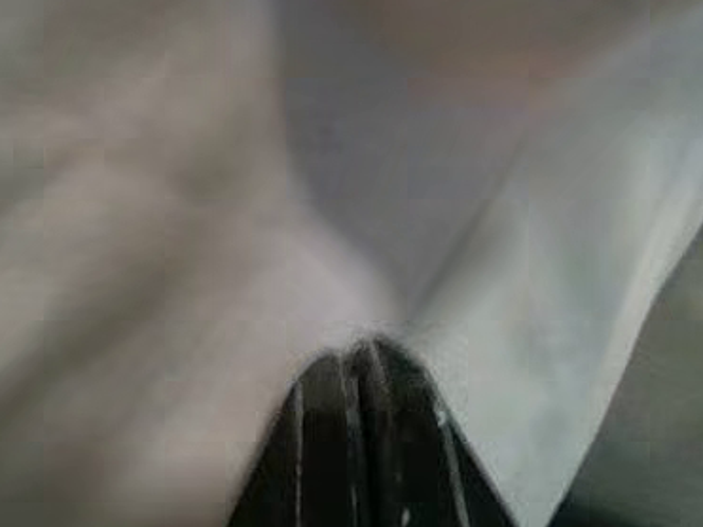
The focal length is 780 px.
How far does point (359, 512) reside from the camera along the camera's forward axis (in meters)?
0.08

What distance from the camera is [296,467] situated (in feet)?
0.26

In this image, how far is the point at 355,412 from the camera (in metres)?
0.09

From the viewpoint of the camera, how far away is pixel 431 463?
0.08 m

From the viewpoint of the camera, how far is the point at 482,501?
7.7 cm

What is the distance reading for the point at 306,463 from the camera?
79mm

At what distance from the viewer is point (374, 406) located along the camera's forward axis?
8.8 centimetres

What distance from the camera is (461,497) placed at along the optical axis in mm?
77

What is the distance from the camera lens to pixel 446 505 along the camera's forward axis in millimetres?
75
